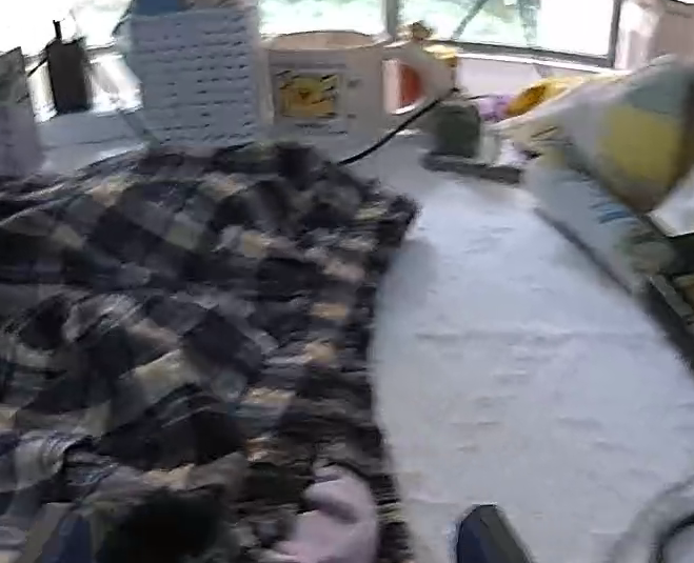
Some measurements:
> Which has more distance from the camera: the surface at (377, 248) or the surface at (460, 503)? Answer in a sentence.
When the surface at (460, 503) and the surface at (377, 248) are compared by camera distance, the farther is the surface at (377, 248).
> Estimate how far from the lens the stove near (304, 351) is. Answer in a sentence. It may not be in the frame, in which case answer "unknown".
unknown
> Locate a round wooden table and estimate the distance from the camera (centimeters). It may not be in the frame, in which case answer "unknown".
unknown
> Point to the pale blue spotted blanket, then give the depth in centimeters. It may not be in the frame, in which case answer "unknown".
unknown
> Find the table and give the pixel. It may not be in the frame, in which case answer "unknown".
(500, 366)
